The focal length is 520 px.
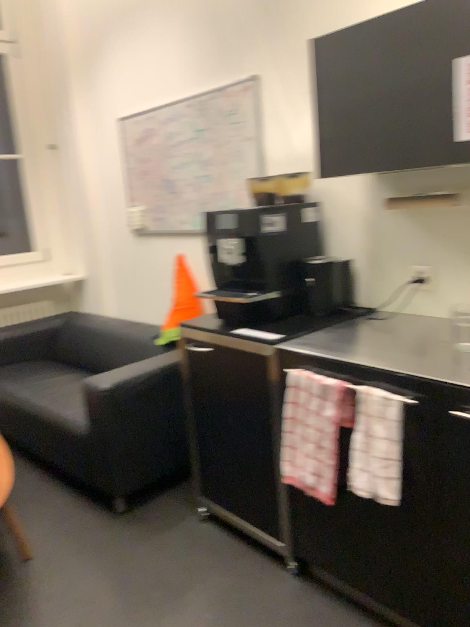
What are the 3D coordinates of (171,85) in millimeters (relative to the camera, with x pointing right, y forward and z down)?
(-352, 2951, -1241)

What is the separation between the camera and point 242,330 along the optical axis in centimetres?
193

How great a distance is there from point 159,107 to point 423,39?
1.74m

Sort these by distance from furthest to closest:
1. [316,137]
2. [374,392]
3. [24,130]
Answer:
[24,130] → [316,137] → [374,392]

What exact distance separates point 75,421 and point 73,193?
1.71 metres

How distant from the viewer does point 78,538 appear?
227 cm

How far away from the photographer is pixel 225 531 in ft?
7.25

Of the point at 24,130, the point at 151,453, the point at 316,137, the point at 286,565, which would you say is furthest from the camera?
the point at 24,130

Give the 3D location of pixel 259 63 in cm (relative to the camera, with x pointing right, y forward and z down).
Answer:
(12, 245, -114)

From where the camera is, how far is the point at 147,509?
96.6 inches

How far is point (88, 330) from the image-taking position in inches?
133

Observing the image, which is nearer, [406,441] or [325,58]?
[406,441]

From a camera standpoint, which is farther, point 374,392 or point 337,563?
point 337,563

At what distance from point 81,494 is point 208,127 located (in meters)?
1.98

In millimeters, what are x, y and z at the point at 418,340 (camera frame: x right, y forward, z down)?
(625, 1777, 114)

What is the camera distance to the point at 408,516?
1.52 meters

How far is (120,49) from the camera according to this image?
3.34 meters

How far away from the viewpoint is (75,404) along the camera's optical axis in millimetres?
2740

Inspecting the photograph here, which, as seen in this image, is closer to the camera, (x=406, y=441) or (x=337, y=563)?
(x=406, y=441)

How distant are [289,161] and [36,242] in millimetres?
2368

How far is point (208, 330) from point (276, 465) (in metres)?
0.56

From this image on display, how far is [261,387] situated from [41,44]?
2895 mm

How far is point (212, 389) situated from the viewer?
199cm
